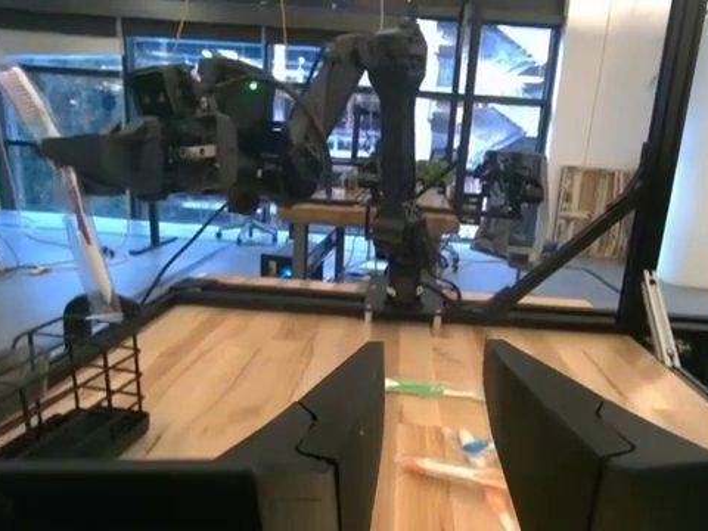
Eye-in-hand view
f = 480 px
Estimate the true distance between pixel (369, 55) and pixel (447, 428). Answer in cm.
About 44.2 cm.
Not the pixel distance, the real one: how far is pixel (266, 286) from pixel (575, 387) (cm)?
About 78.3 cm.
Which is farther out, pixel (317, 211) or pixel (447, 428)?
Pixel (317, 211).
Between pixel (317, 211) and pixel (531, 106), what's the distance (cm)?
About 315.8 cm.
How far does pixel (266, 286) lie from the point of view of this shot (cm)?
About 83.7 cm.
Are the camera and pixel (521, 493) separated by more than 10 cm? Yes or no?
No.
As seen in the photo, which lies farther from the camera: pixel (531, 106) or pixel (369, 55)?
Pixel (531, 106).
Tell me the distance from the viewpoint to pixel (575, 387). Answer in cm.
About 7.7 cm.
